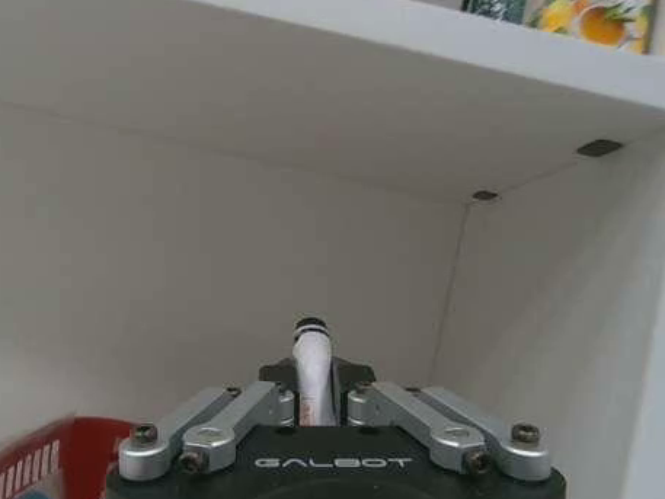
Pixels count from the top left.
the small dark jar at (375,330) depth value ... Not in this picture.
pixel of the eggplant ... Not in view.
